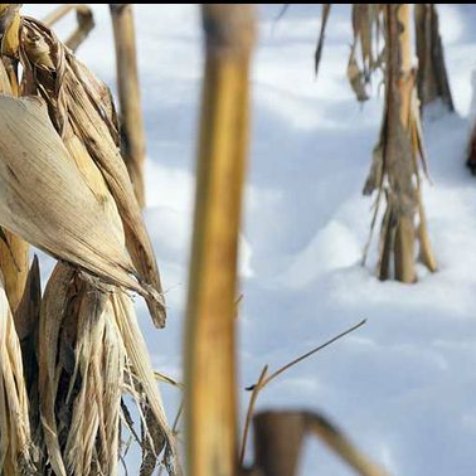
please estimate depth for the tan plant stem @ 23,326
Around 4.9 feet.
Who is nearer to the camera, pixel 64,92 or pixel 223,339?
It's pixel 223,339.
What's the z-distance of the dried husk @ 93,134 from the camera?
4.6 feet.
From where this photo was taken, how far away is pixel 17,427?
Its depth is about 4.6 feet.
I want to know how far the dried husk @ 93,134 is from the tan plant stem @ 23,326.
Around 0.6 feet.
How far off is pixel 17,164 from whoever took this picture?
Its depth is about 4.3 feet.
